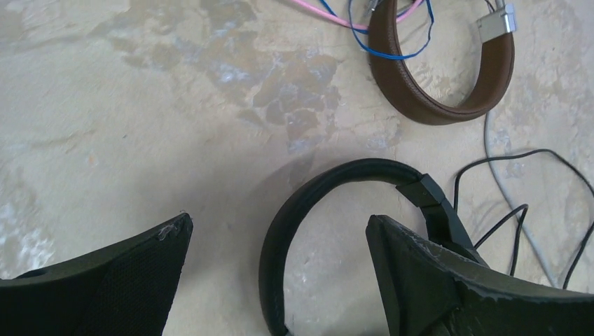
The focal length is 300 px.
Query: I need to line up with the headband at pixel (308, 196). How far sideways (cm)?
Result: right by 1.2
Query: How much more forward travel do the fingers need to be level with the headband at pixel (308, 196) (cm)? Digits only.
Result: 3.7
